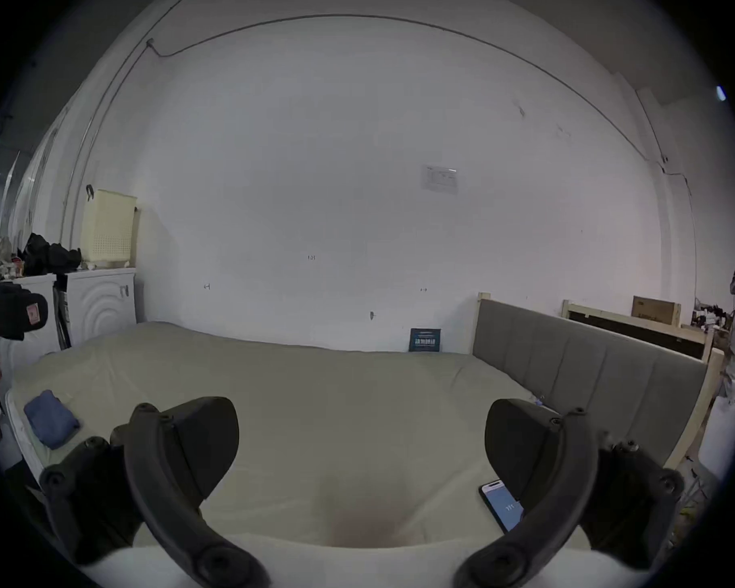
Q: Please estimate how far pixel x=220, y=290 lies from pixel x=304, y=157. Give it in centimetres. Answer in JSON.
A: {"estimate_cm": 90.7}
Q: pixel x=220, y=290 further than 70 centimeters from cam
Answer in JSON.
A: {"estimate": true}
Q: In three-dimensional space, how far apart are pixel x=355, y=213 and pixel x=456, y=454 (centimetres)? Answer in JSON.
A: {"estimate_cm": 112.9}
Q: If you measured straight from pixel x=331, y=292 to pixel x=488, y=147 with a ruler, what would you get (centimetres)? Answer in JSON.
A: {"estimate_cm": 138.3}
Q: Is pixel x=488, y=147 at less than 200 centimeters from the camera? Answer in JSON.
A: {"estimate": true}
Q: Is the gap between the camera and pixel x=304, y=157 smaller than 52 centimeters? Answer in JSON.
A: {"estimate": false}
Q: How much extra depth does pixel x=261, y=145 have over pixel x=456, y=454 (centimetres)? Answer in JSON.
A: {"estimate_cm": 65.3}
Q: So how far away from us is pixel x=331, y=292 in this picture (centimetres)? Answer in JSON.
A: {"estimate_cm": 120.3}
